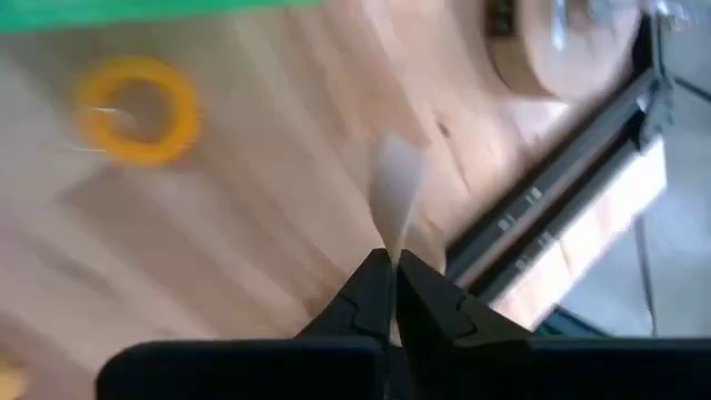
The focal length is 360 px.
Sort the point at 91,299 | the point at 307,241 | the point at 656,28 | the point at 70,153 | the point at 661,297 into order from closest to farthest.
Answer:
the point at 70,153
the point at 91,299
the point at 307,241
the point at 656,28
the point at 661,297

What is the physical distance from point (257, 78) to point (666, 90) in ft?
1.343

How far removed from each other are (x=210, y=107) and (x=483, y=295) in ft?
0.910

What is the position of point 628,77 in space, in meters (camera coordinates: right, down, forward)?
(0.261, -0.120, 0.351)

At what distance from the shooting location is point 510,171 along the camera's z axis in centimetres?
32.8

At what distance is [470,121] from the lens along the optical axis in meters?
0.289

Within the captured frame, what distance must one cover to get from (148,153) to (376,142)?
0.139 metres

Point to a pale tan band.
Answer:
(397, 190)

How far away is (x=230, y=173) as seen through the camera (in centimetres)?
21.2

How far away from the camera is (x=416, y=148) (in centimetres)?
27.1

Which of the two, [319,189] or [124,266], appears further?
[319,189]

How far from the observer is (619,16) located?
0.265 metres

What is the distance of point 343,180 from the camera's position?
24.9 centimetres

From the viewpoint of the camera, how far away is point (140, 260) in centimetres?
20.1

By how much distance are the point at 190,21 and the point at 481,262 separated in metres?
0.287

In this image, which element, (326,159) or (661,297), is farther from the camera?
(661,297)

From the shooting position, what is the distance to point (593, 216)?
39.2 cm

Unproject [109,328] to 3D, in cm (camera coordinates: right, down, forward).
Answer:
(-14.6, 7.4, 20.4)
